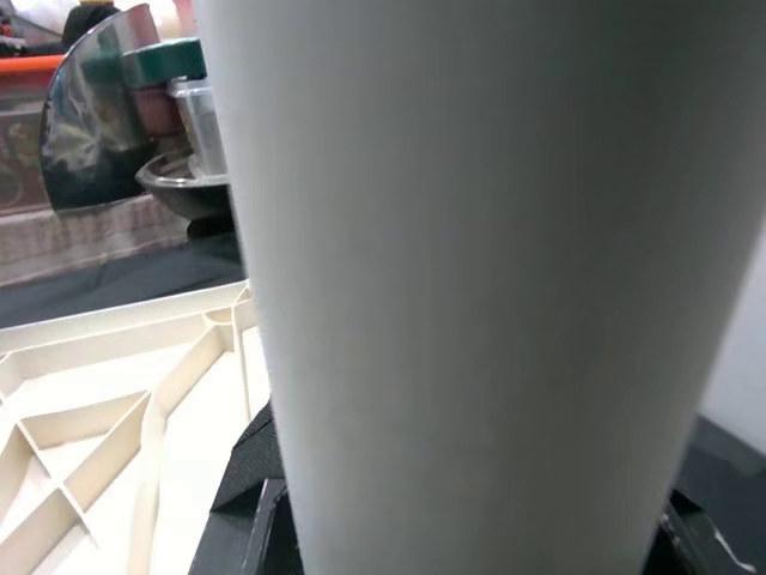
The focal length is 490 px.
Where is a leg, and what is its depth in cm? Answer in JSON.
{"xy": [479, 288], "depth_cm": 4.3}
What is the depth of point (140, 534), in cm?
29.1
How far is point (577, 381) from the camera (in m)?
0.047
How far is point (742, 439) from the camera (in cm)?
34.3
